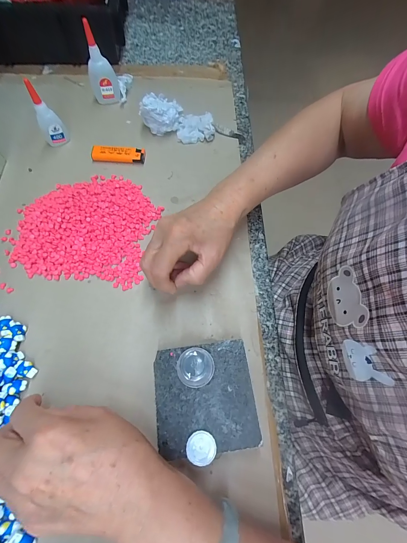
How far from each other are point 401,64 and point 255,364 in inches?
12.91

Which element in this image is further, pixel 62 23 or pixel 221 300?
pixel 62 23

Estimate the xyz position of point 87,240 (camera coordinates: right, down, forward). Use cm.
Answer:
(-15.0, -4.0, 31.8)

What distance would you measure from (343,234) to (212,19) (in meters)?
0.71

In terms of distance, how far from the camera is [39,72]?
0.49m

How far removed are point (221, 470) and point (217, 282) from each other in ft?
0.64

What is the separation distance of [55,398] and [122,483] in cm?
13.5

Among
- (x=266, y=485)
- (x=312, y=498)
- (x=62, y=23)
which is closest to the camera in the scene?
(x=266, y=485)

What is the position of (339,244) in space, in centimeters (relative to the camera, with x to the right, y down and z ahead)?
(12.7, -2.5, 22.9)

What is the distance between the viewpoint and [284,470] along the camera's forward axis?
0.808ft

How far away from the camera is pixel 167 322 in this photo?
0.29m

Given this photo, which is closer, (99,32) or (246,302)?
(246,302)

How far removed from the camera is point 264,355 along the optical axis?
286 millimetres

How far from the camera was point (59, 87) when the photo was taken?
0.47 meters

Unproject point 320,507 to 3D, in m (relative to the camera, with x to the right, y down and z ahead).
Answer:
(0.147, 0.297, 0.309)

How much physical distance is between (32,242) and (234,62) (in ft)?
1.80

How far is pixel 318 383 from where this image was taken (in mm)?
286

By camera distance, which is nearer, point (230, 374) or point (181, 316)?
point (230, 374)

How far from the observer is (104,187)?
0.35 metres

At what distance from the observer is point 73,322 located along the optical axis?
289 millimetres

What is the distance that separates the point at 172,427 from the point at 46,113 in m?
0.45

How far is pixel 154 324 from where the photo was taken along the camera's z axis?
28.9 cm

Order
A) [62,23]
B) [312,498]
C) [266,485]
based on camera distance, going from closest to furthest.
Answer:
[266,485]
[312,498]
[62,23]
